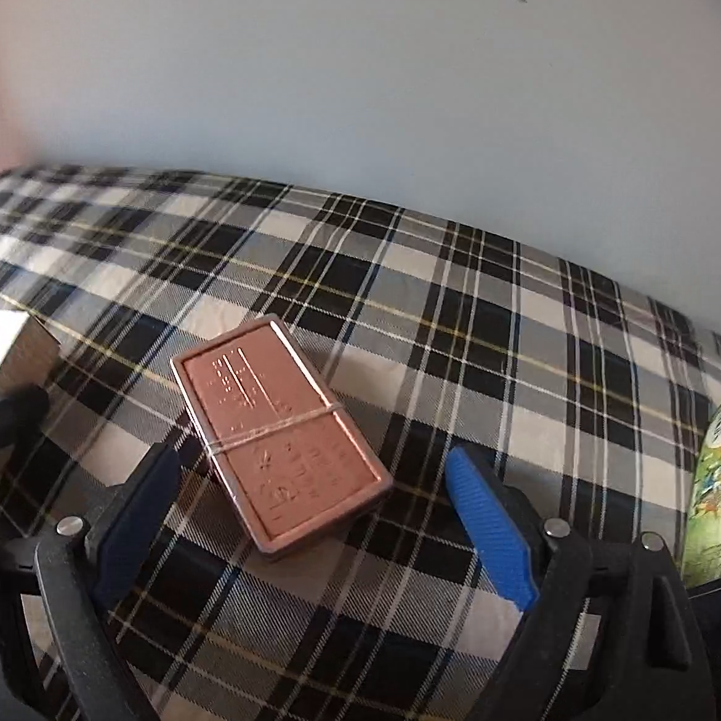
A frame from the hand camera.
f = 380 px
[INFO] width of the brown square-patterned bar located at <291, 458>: 1.5 inches
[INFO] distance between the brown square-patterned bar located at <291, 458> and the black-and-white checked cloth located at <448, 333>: 3.2 inches
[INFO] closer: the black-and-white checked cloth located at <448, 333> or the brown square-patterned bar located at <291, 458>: the brown square-patterned bar
